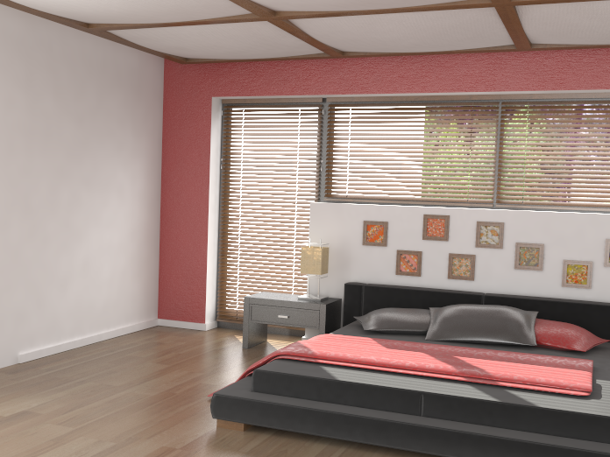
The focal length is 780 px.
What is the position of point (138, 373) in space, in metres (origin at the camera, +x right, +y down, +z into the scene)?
(-1.14, 1.00, 5.26)

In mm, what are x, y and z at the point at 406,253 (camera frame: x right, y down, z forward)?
(801, 199, 6227)

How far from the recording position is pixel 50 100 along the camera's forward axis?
5.59 metres

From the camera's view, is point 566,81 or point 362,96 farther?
point 362,96

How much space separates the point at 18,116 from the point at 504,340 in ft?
11.9

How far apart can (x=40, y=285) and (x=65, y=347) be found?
0.57 metres

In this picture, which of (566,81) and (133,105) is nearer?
(566,81)

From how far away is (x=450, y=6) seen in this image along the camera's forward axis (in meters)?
4.50

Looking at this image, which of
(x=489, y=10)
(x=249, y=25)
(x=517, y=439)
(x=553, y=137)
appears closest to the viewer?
(x=517, y=439)

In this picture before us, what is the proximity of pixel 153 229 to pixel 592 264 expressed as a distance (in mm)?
3694

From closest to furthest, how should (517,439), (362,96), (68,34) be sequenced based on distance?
(517,439)
(68,34)
(362,96)

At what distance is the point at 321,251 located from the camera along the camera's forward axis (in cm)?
617

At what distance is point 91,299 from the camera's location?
6176 millimetres

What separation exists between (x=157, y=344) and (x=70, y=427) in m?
2.27

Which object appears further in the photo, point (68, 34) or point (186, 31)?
point (68, 34)

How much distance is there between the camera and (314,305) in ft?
19.8

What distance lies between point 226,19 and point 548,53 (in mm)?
2499

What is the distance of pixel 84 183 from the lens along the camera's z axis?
19.7ft

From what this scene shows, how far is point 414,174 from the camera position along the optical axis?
21.2ft

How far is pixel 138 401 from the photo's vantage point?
4569mm

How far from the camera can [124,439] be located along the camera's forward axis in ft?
12.7

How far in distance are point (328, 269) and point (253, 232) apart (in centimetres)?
89

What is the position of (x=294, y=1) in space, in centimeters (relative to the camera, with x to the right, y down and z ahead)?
(-6, -127, 438)
